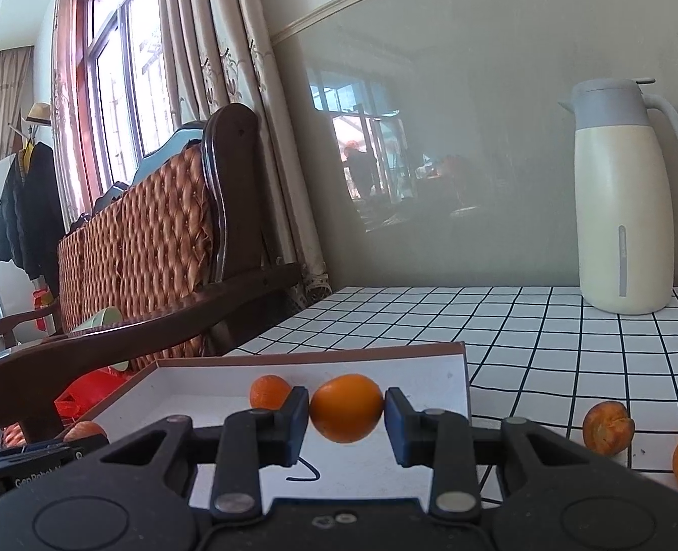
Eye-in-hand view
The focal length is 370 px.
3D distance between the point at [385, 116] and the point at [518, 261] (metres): 0.327
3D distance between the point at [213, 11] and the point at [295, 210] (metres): 0.525
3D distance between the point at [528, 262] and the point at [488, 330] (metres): 0.196
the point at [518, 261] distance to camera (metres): 0.536
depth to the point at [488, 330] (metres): 0.398
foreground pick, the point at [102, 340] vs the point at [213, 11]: point at [102, 340]
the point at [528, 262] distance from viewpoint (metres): 0.527
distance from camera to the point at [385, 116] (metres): 0.606
